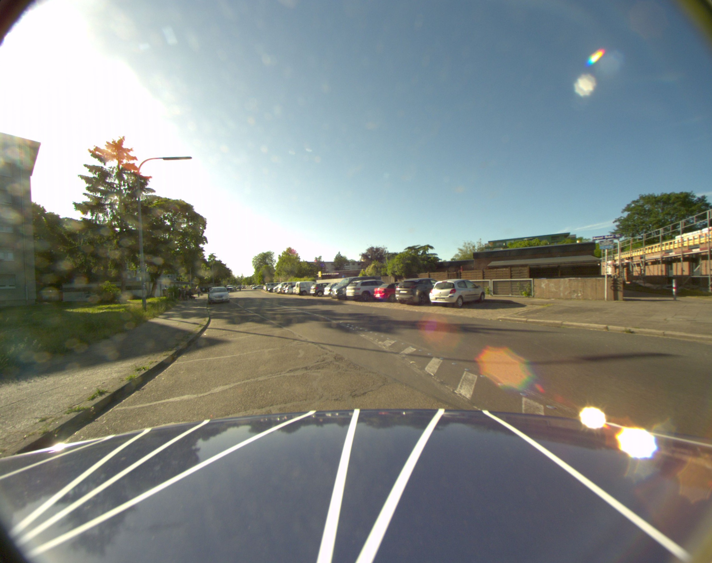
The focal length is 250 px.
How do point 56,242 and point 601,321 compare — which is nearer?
point 601,321

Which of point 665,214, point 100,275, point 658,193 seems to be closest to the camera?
point 100,275

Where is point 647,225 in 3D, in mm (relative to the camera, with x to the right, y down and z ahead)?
(64010, -13012, 55129)

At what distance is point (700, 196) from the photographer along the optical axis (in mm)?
49662

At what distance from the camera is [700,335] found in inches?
238

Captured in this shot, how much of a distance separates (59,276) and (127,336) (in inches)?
2359

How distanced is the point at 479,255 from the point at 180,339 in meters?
21.0

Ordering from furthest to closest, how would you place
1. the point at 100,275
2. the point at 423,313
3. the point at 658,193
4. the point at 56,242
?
the point at 658,193, the point at 100,275, the point at 56,242, the point at 423,313

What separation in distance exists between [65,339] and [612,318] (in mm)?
16378

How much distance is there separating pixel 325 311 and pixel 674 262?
996 inches

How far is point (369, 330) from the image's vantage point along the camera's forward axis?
8.28 metres

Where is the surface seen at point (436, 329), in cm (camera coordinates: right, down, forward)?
(255, 147, 810)

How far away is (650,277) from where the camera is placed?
72.0 ft

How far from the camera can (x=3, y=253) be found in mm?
23506

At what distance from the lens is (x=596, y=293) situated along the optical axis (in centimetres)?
1272

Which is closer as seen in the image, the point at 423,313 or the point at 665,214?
the point at 423,313

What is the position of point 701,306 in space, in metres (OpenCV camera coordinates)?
(13.66, 0.88, 9.94)

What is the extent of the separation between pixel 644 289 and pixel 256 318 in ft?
91.2

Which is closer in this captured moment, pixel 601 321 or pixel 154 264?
pixel 601 321

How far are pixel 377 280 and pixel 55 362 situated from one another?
17206 millimetres

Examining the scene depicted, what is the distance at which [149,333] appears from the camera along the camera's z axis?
8828 millimetres

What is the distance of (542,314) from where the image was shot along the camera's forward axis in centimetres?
1010

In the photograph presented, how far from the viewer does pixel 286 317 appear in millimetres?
12082
